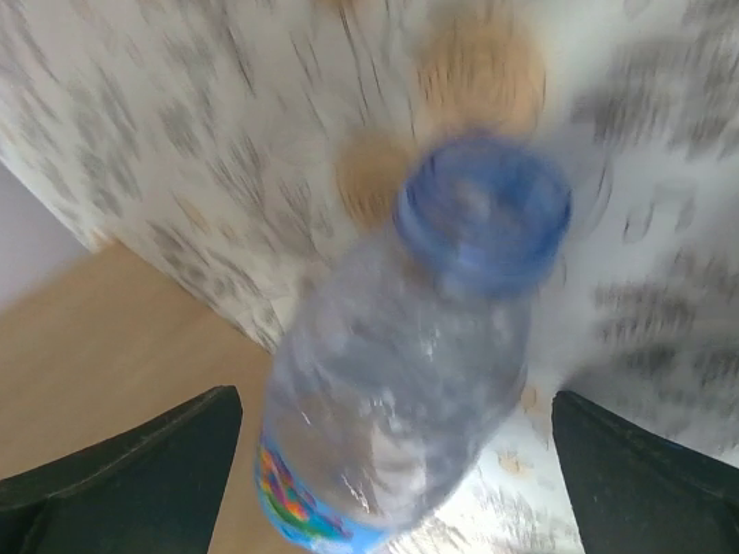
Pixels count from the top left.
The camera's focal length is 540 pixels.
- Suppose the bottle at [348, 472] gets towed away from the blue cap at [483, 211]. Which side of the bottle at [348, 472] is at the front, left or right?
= left
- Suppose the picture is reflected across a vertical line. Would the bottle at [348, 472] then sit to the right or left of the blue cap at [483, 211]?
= right
